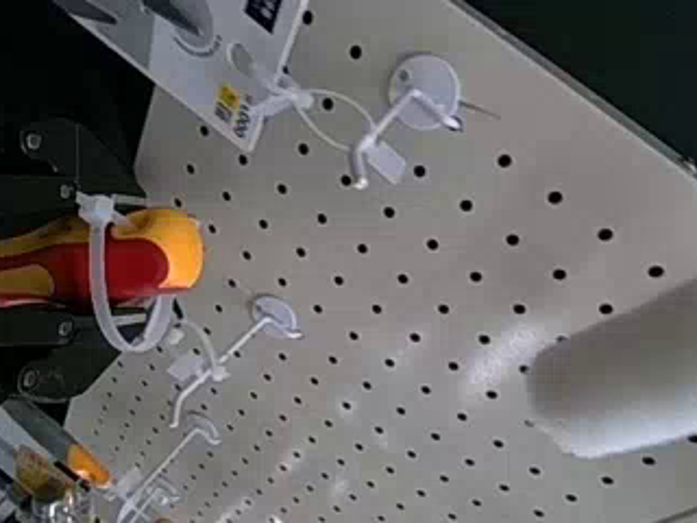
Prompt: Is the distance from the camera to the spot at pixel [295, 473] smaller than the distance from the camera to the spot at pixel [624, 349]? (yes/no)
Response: no

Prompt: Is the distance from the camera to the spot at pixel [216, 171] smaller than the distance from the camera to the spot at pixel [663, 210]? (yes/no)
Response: no

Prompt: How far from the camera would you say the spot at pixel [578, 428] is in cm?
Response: 16.6cm

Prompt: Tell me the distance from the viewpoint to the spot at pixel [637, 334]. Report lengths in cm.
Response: 15.3cm

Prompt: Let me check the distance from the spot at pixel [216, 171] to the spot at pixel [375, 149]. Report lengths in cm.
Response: 15.3cm

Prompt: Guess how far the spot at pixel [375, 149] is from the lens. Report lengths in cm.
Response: 16.7cm

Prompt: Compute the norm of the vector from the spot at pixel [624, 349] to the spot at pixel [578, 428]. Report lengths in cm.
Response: 3.3cm

